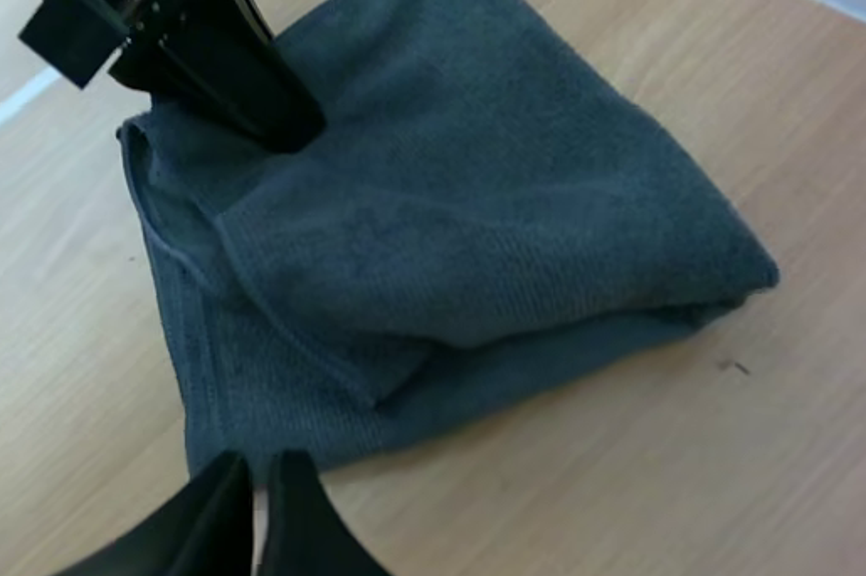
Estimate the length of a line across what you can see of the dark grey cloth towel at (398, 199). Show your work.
Real size ~ 17.3 cm
Edge pixels: (159, 294), (634, 106)
Size in the image = sqrt((634 - 159)**2 + (294 - 106)**2) = 511 px
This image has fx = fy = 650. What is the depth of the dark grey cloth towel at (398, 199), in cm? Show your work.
Depth = focal length * real size / size in the image = 650 * 17.3 / 511 = 22.0 cm
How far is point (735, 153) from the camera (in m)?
0.243
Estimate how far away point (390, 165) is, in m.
0.238
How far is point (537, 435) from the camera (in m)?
0.216
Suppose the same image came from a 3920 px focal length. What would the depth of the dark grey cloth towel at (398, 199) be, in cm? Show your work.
Depth = focal length * real size / size in the image = 3920 * 17.3 / 511 = 132.7 cm
